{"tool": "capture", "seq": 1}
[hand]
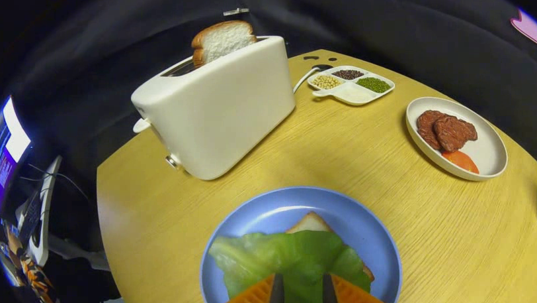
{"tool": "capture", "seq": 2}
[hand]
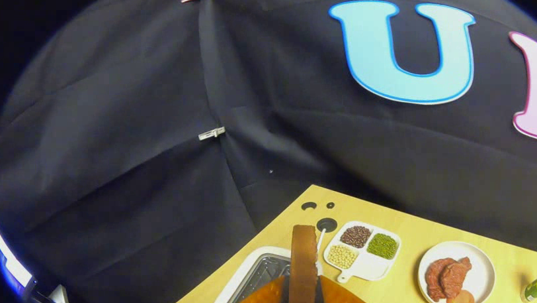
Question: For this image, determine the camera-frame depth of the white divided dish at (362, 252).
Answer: 398 mm or so.

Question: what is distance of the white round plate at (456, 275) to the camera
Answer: Roughly 236 mm from the viewpoint.

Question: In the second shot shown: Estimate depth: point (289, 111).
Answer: Maybe 713 mm.

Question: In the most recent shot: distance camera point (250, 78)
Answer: 759 mm.

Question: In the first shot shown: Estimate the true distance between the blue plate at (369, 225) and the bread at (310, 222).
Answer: approx 63 mm

